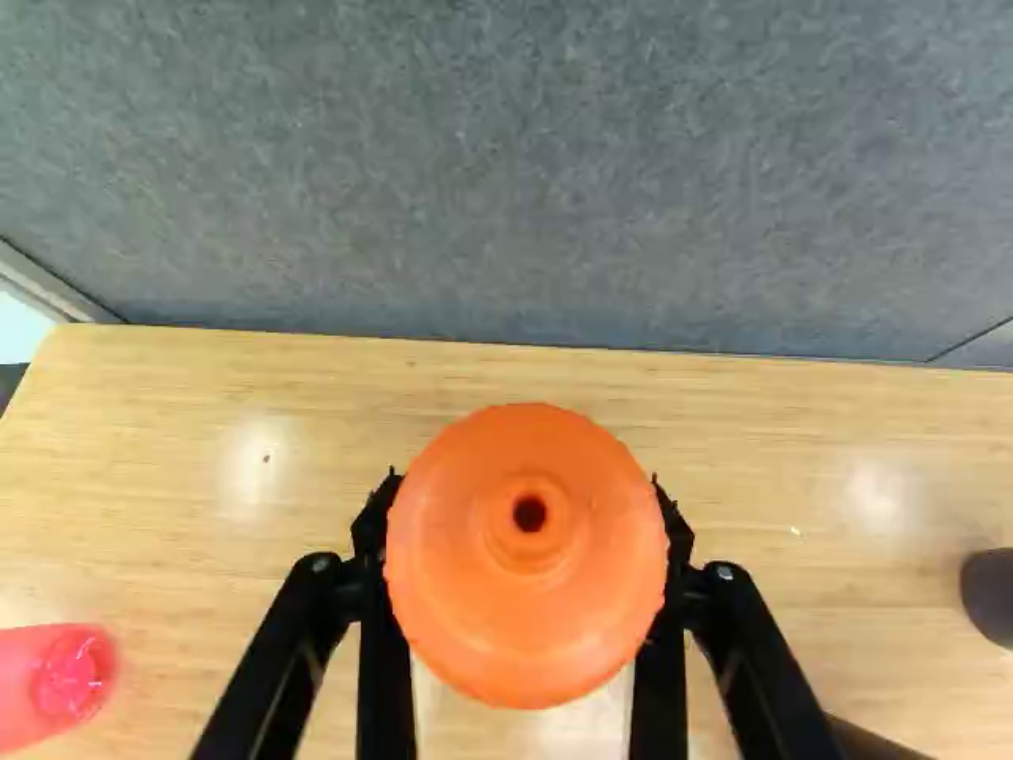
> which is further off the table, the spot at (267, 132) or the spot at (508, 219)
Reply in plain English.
The spot at (267, 132) is higher.
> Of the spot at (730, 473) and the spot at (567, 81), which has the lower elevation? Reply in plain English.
The spot at (730, 473) is lower.
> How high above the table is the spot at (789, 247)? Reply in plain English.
Its height is 4.1 inches.
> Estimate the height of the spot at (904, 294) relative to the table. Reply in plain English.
It's 2.6 inches up.
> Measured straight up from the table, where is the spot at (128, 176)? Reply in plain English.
Its height is 5.5 inches.
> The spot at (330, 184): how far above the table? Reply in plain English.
It's 5.4 inches up.
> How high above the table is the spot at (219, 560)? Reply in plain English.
It's 0.0 inches up.
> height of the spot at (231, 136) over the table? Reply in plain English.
It's 6.5 inches up.
